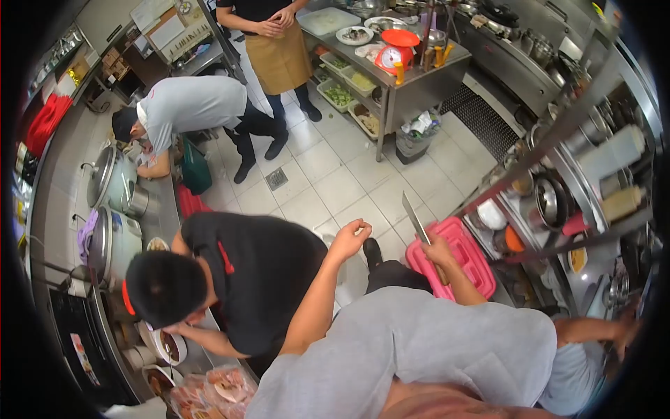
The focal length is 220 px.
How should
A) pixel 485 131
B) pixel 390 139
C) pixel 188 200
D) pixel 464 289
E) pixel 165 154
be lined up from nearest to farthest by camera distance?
pixel 464 289 → pixel 165 154 → pixel 188 200 → pixel 390 139 → pixel 485 131

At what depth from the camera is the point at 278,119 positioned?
5.731 feet

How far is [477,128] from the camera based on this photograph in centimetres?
161.2

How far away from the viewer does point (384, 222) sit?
56.01 inches

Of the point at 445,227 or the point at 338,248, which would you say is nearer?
the point at 338,248

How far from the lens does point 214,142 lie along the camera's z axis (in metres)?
1.773

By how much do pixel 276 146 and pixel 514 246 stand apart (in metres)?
1.732

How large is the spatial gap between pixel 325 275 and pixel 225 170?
5.356 feet

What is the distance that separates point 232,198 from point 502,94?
9.023ft

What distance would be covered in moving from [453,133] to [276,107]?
5.023 ft

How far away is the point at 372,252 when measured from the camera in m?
1.328

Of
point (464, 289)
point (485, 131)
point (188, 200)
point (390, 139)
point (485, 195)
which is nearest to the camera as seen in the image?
point (464, 289)

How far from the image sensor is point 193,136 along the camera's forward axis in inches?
62.28

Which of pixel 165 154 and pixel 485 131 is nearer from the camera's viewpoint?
pixel 165 154

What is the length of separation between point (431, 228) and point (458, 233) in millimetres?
134

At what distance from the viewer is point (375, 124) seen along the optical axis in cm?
145.2

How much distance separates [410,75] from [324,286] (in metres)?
0.913

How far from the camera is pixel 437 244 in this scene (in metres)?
0.527

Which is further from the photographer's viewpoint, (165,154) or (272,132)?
(272,132)

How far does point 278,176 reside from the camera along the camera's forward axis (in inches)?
64.00

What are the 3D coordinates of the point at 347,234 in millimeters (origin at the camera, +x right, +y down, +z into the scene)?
(11, 109, 508)

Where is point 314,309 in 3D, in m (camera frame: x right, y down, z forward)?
(-0.058, 0.251, 0.395)

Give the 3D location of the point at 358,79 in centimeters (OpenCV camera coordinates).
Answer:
(9.9, -68.0, 120.4)
